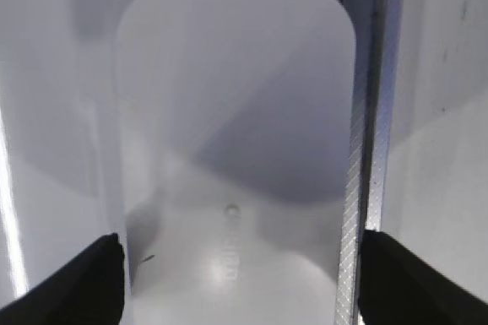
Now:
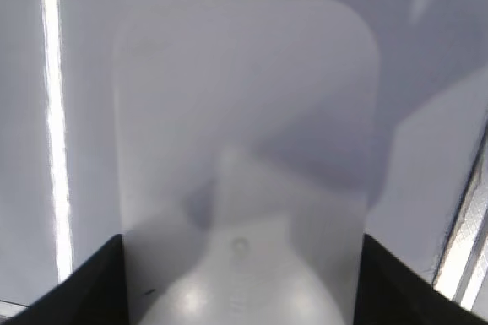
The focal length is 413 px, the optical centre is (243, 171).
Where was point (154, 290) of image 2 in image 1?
moved
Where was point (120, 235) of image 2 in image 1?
on the gripper
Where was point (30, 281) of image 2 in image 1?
out of view
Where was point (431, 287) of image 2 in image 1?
on the gripper
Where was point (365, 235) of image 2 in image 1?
on the gripper
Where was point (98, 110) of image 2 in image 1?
out of view
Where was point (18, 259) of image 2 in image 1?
out of view
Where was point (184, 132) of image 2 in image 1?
out of view
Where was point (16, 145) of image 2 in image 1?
out of view
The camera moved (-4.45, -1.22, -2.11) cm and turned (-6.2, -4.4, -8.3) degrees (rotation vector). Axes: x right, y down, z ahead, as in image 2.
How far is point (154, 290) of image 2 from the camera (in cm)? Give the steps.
Match in image 1: it moved, so can't triangulate
Estimated depth ≈ 10.9 cm
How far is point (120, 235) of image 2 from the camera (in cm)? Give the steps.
Match in image 1: it moves with the camera, so can't triangulate
Estimated depth ≈ 11.4 cm
